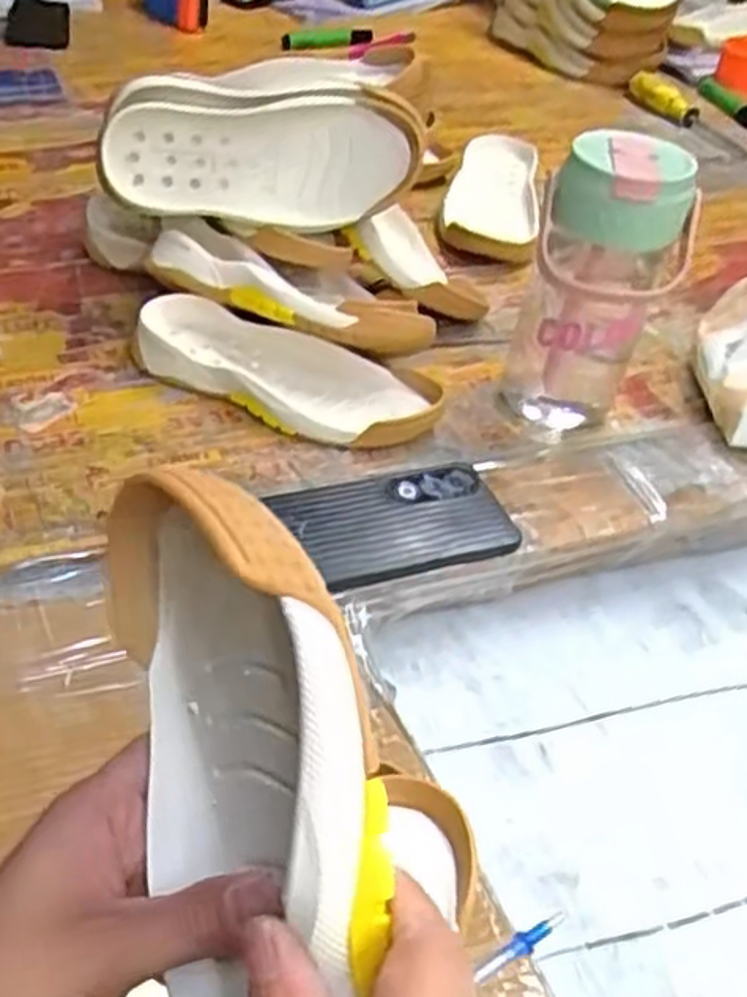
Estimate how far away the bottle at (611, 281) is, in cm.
66.8
